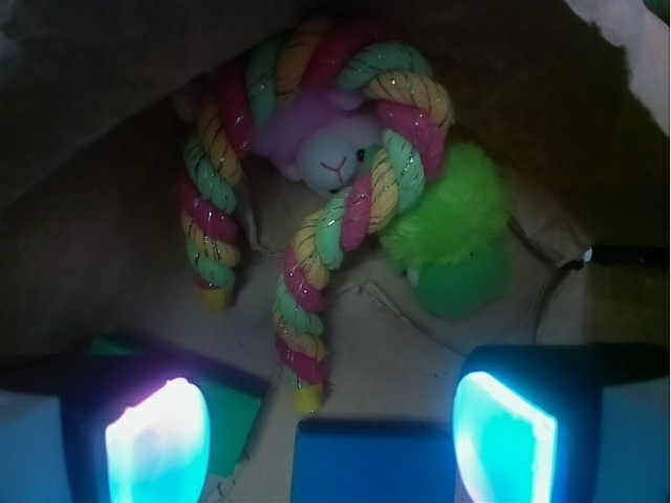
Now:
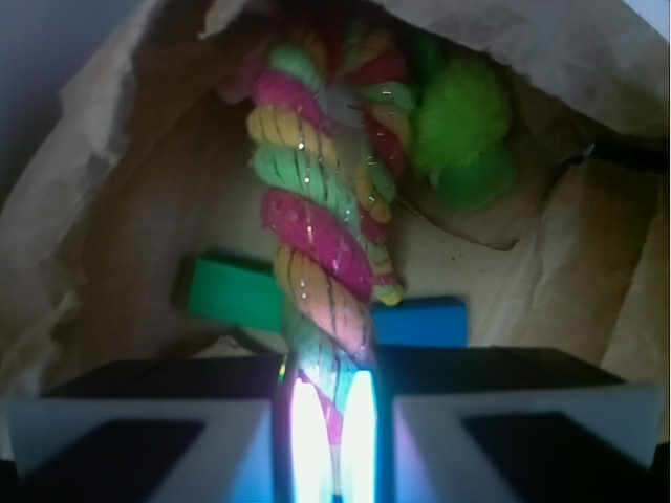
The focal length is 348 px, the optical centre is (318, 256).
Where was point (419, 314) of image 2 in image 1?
[393, 449]
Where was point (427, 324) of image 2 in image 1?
[402, 464]
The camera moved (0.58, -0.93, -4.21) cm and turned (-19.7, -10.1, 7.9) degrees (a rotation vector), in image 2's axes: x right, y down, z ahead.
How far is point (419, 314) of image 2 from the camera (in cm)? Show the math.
Match in image 1: (393, 449)
Lens distortion: small
With the camera's turn undone = (393, 449) rotated by (19.7, 10.1, -7.9) degrees = (465, 305)
Disparity in x = 465 − 419 = 46 px
Pixels from centre = 465 − 318 = 147 px
Depth = (focal length × move right − pixels from centre × move ahead) / disparity = (348 × 0.58 − 147 × (-4.21)) / 46 = (201.84 − (-618.87)) / 46 = 820.71 / 46 = 17.8 cm
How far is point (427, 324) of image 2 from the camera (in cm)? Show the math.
Match in image 1: (402, 464)
Lens distortion: too large to triangulate
Estimated depth ≈ 17.5 cm
